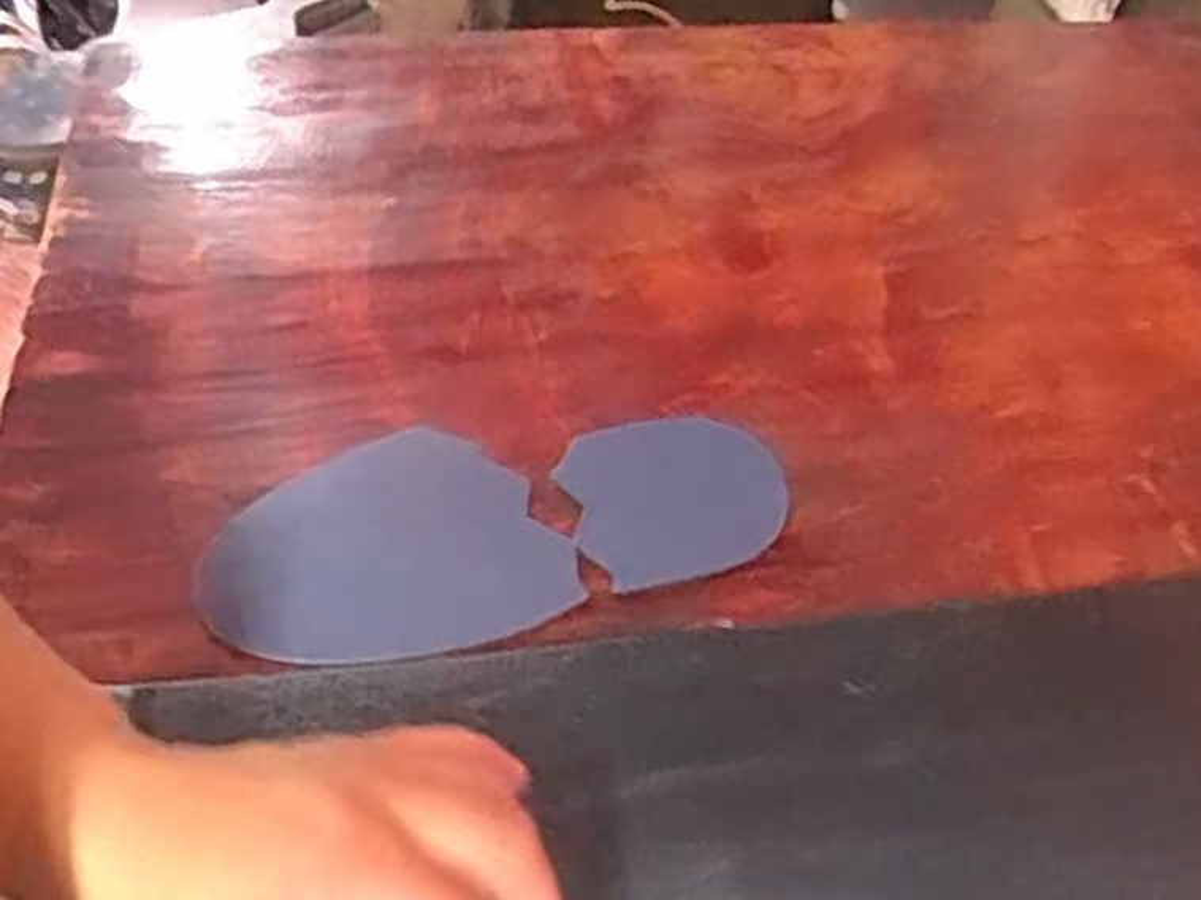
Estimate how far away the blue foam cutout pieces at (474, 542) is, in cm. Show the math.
Opposite edges: (196, 598), (774, 453)
Physical size: about 21.8 cm
Size in pixels = sqrt((774 - 196)^2 + (598 - 453)^2) = 596 px
Focal length: about 1230 px
Depth = focal length * physical size / size in pixels = 1230 * 21.8 / 596 = 45.0 cm
